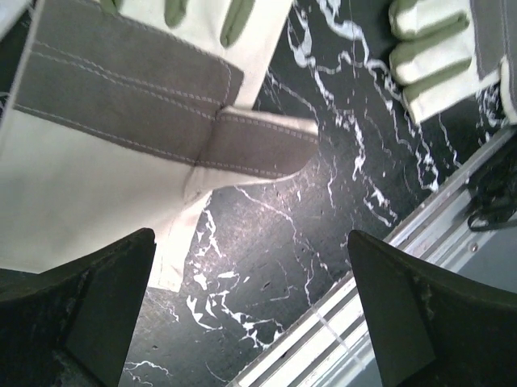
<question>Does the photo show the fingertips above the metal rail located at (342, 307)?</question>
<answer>Yes.</answer>
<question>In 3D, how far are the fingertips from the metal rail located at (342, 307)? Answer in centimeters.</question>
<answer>18.2 cm.</answer>
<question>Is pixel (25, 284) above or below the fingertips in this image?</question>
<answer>Below.</answer>
